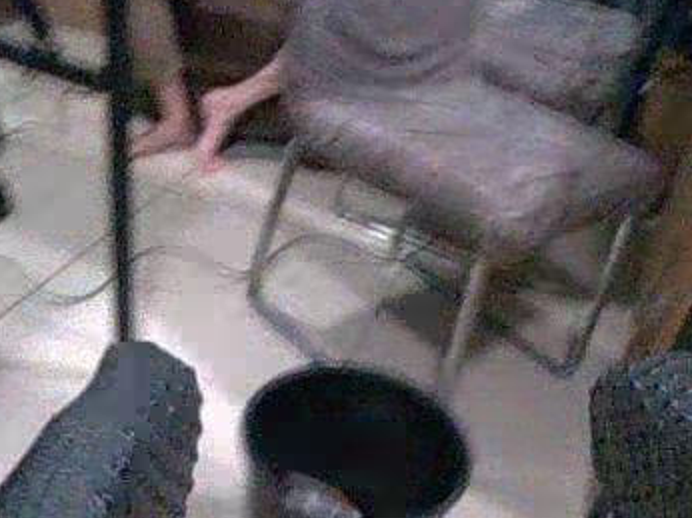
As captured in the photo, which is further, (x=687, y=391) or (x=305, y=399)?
(x=305, y=399)

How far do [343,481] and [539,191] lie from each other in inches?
17.13

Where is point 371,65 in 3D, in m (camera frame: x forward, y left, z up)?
(1.213, -0.036, 0.284)

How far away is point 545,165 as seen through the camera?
1083mm

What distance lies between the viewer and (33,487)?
66 millimetres

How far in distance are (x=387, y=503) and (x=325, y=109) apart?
546 millimetres

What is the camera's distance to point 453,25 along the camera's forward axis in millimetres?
1311

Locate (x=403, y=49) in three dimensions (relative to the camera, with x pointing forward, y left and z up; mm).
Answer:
(1240, -85, 314)

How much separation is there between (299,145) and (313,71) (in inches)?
5.16

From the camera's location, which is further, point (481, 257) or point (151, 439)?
point (481, 257)

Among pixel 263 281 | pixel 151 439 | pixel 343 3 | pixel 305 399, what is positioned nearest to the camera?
pixel 151 439

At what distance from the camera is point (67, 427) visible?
0.075 metres

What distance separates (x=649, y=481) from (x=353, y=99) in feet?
3.699

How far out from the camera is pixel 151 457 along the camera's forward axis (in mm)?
79

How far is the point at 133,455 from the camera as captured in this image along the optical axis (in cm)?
7.3

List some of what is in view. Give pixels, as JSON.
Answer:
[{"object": "pale scrap", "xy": [319, 495]}]

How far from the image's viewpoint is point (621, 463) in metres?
0.094

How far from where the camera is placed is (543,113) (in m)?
1.264
